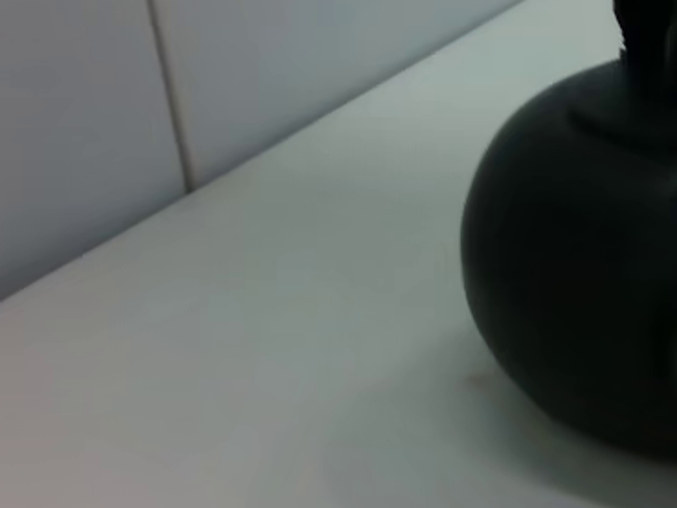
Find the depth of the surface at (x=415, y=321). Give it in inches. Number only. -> 14.7
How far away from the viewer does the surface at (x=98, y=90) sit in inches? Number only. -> 17.7
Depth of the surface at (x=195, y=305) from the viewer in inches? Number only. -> 15.9
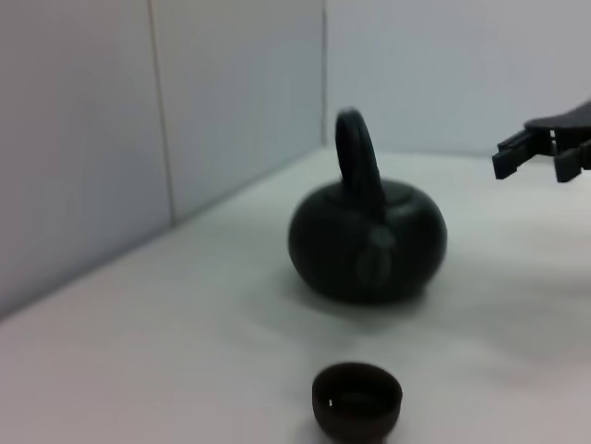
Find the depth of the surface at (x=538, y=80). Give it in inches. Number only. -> 31.1
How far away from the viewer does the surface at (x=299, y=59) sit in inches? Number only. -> 32.8
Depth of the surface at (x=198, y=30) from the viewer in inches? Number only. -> 24.3
